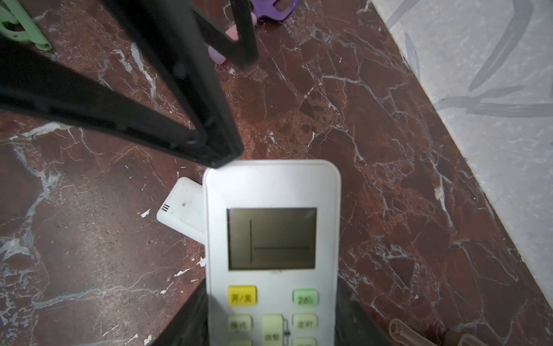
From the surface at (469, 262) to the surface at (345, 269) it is 22.8 cm.
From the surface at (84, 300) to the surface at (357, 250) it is 31.7 cm.
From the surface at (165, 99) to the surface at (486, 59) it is 52.4 cm.
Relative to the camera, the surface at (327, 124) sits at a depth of 31.4 cm.
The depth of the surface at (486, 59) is 33.5 cm.
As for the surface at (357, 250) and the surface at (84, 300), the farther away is the surface at (357, 250).
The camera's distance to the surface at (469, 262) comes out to 31.4 cm.
